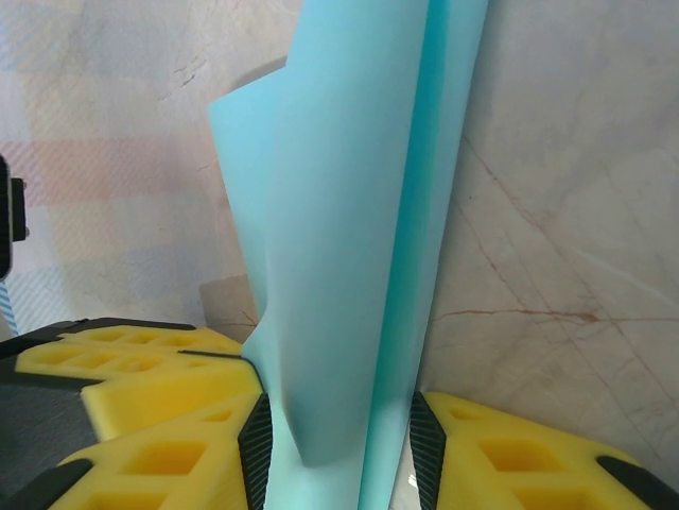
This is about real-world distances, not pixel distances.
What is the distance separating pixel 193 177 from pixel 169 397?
2.94 inches

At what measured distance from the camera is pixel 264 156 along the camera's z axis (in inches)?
4.19

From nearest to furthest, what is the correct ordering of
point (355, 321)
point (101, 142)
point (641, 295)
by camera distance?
point (641, 295)
point (355, 321)
point (101, 142)

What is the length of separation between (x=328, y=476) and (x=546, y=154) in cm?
8.9

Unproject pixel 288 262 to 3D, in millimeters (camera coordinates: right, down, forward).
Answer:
(-10, 1, 90)

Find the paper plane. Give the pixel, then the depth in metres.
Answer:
(340,213), 0.080 metres

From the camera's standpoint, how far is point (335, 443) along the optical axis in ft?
0.330

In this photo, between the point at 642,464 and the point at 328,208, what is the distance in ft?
0.219

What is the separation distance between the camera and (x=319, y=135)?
0.256ft

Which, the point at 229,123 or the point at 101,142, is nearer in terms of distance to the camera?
the point at 229,123

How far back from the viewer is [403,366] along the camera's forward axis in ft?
0.292

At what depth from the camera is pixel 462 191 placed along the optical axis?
7.6 cm

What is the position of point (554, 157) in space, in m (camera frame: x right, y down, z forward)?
(0.034, -0.015, 0.064)

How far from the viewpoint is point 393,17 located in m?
0.067

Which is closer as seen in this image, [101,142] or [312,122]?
[312,122]

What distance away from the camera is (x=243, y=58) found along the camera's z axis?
0.110m

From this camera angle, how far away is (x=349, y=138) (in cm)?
7.5

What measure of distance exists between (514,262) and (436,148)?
0.024m
